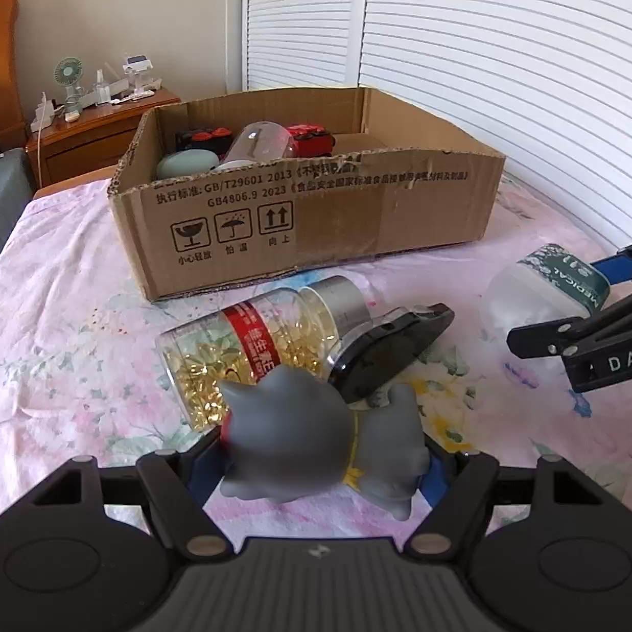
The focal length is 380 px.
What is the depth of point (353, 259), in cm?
24.7
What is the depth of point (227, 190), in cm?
18.1
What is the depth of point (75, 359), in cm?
18.6
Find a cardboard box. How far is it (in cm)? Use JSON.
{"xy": [406, 181], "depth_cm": 21.1}
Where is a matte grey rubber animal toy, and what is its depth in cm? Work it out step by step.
Location: (296, 441)
Edges: (224, 427), (427, 453)
Size in the image = sqrt((427 - 224)^2 + (453 - 427)^2) = 205 px
True size: about 6.6 cm
Depth = focal length * true size / size in the image = 380 * 6.6 / 205 = 12.2 cm
